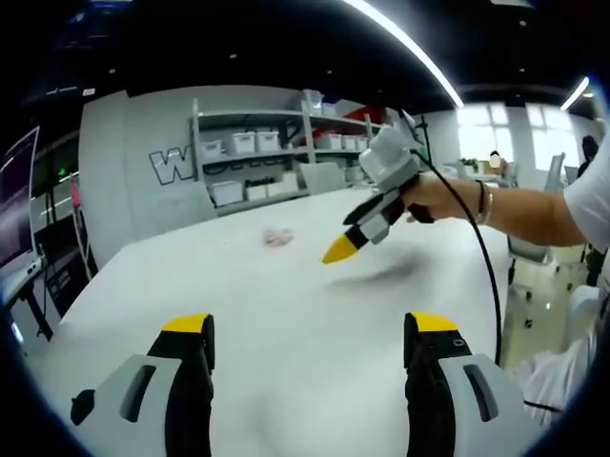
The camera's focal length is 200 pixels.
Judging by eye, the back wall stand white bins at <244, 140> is 162 cm from the camera.
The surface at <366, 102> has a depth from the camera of 357 cm.
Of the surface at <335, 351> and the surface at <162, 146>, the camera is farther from the surface at <162, 146>.
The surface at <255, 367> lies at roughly 13 cm from the camera.
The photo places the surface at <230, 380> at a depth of 12 cm.
